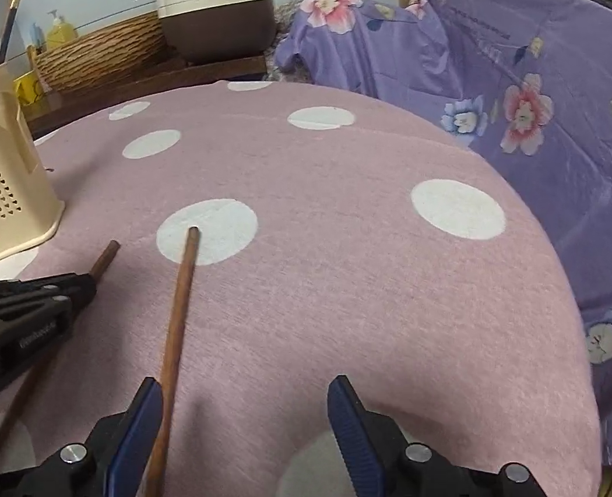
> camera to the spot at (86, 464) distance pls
Roughly 5.8 cm.
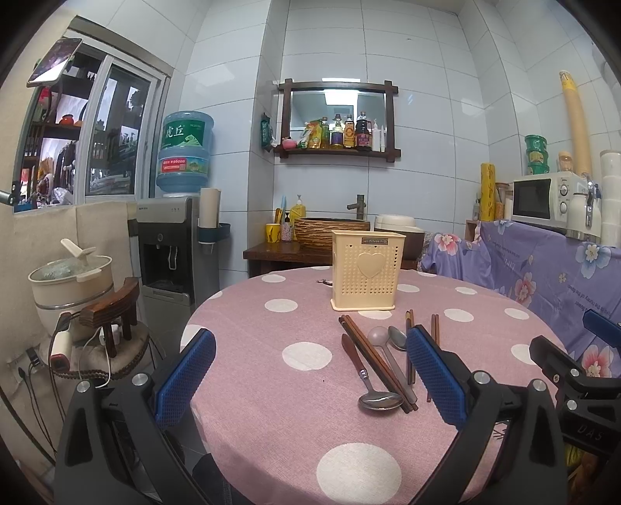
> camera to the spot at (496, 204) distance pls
Roughly 106.0 cm.
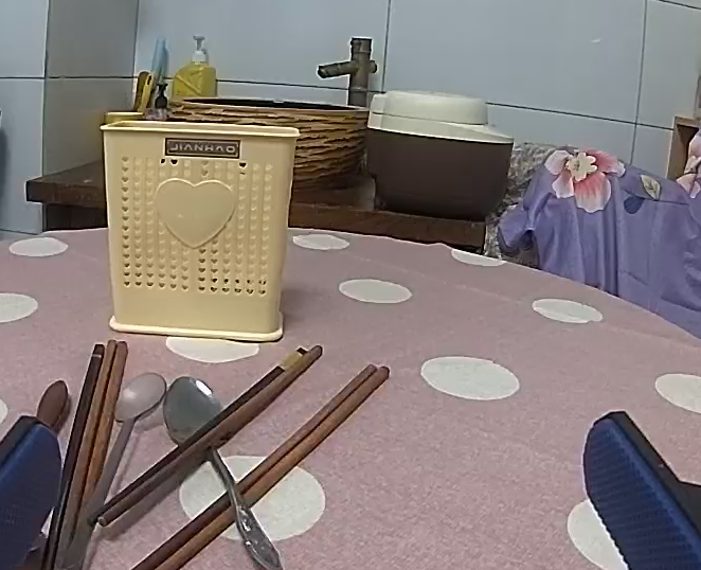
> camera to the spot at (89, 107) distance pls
Roughly 123.1 cm.
